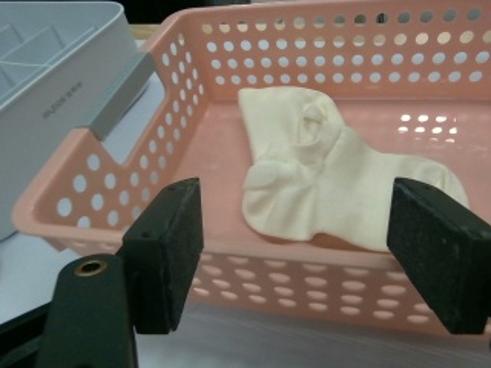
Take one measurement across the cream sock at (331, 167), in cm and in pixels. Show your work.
Physical size ≈ 13.5 cm
Opposite edges: (254, 158), (461, 184)
Size in the image = √((461 − 254)² + (184 − 158)²) = 209 px
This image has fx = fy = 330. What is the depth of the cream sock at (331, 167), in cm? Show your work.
Distance = focal length × physical size ÷ size in the image = 330 × 13.5 ÷ 209 = 21.3 cm
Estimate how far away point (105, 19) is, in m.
0.330
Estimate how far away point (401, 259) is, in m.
0.091
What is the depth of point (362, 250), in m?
0.196
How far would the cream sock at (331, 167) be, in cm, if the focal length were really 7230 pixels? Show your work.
Distance = focal length × physical size ÷ size in the image = 7230 × 13.5 ÷ 209 = 467.0 cm
